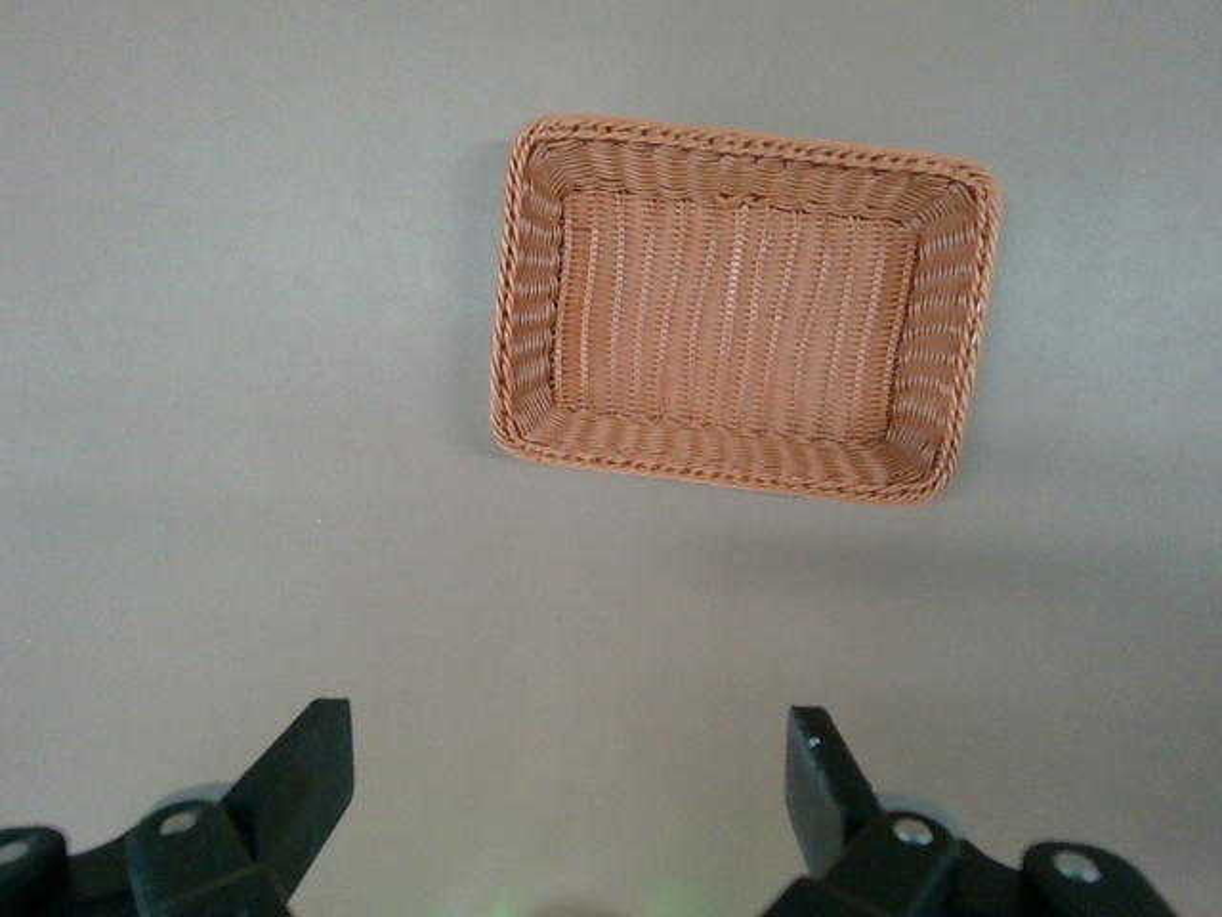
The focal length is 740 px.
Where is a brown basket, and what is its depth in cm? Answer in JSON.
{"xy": [745, 310], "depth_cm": 58.1}
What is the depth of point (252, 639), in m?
0.650
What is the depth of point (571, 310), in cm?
58.7
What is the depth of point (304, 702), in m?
0.658
